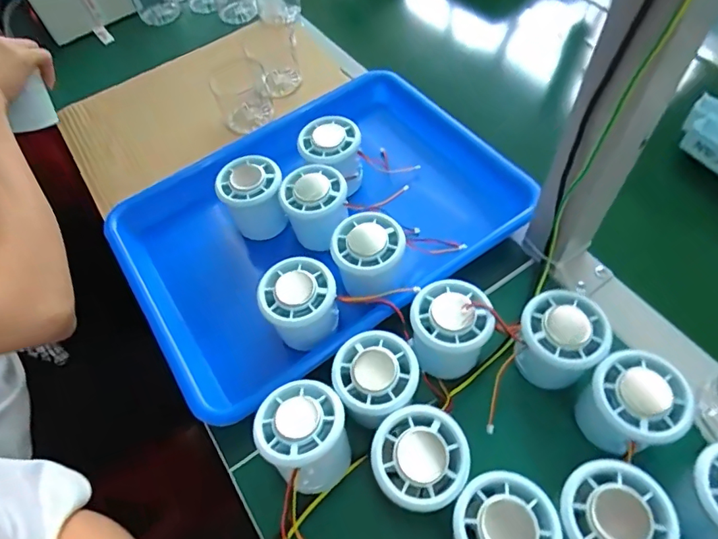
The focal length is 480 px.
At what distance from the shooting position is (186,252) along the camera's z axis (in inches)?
19.35

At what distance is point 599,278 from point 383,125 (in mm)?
273

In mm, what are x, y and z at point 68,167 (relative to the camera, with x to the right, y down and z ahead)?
(-338, -119, 557)

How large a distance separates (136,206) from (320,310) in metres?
0.232

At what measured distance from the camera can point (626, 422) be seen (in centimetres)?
29.2

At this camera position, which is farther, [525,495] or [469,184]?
[469,184]

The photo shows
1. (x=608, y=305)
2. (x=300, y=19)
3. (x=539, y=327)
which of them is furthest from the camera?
(x=300, y=19)

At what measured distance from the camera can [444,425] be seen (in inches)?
11.49

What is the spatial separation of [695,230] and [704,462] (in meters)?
0.546

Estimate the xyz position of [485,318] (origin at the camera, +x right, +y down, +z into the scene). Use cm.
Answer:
(8.8, 3.4, 33.1)

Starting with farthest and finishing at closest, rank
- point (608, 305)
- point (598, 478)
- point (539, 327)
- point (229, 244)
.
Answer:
point (229, 244) → point (608, 305) → point (539, 327) → point (598, 478)

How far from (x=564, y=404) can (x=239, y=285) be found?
1.092ft

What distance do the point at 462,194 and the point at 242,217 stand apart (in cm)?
26.2

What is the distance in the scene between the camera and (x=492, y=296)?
40.2 centimetres

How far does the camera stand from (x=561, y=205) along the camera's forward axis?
13.37 inches

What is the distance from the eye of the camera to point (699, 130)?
1.436 feet

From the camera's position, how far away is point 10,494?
12.28 inches

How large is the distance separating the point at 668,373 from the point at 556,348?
2.61 inches

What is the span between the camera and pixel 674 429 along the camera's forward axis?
284 millimetres

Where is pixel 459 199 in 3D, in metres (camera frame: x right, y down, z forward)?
(0.117, -0.081, 0.559)

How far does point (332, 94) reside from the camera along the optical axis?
500 millimetres

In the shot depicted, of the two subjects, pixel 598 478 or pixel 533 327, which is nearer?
pixel 598 478

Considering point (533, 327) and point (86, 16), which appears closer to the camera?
point (533, 327)
